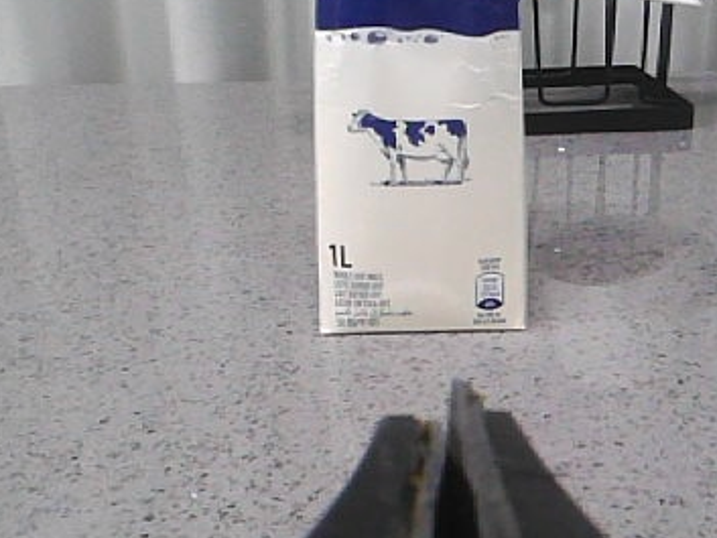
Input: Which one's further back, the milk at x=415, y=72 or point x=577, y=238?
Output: Point x=577, y=238
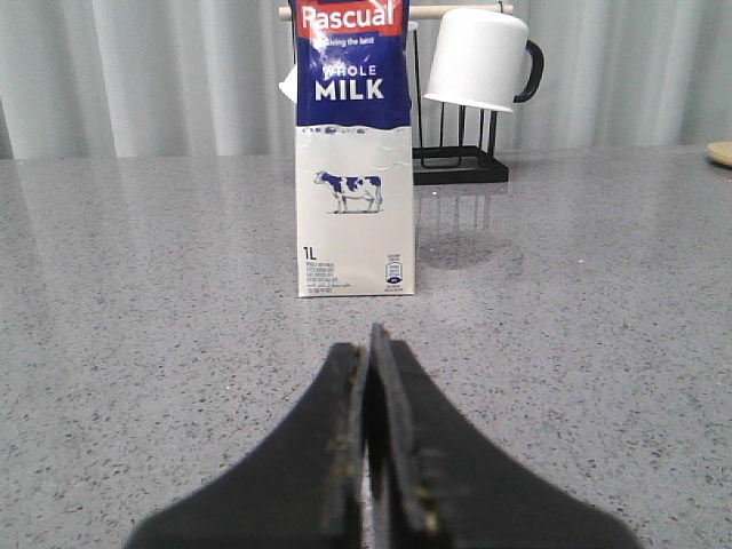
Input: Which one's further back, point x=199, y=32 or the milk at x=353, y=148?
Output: Point x=199, y=32
